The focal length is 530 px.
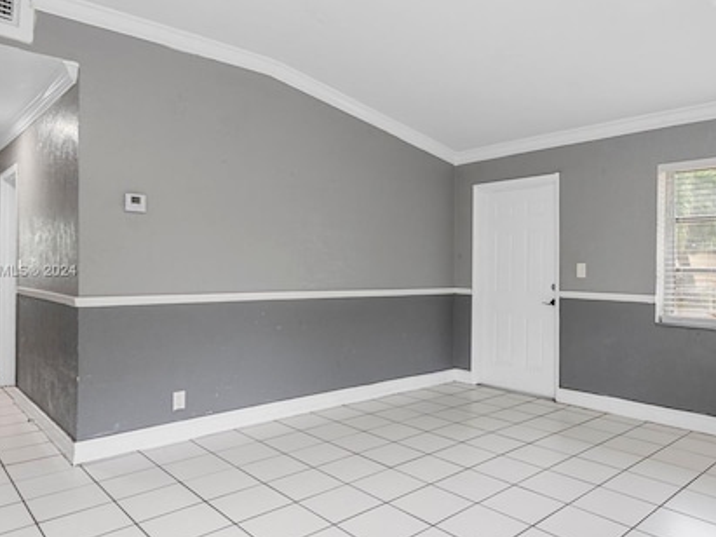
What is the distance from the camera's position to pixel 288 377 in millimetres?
4429

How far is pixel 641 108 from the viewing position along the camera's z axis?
3.96m

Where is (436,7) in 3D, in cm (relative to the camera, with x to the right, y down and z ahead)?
(48, -155, 316)

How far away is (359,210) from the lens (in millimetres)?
4945

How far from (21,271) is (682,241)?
5.60 meters

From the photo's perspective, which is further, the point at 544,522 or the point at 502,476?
the point at 502,476

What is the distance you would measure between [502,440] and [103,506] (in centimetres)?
251

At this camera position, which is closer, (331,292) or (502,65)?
(502,65)

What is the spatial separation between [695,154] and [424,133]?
97.2 inches

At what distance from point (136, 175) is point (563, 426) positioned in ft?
11.8

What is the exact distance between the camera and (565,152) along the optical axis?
15.4ft

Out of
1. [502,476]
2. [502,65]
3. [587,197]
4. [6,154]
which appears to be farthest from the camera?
[6,154]

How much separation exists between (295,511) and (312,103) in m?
3.22

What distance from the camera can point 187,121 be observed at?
3926mm

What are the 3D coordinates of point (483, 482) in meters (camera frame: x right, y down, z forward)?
(0.73, 1.24, 3.03)

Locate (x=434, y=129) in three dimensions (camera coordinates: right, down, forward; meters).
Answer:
(0.77, -1.36, 5.18)

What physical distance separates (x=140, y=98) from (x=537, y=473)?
3.52 meters

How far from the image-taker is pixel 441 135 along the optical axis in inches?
208

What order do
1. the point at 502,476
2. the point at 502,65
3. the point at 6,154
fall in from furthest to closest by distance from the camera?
the point at 6,154
the point at 502,65
the point at 502,476

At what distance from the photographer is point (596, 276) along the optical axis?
14.6 feet

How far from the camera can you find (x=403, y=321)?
5293mm

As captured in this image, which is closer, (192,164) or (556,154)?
(192,164)

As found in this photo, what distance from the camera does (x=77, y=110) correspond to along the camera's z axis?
3.57 meters
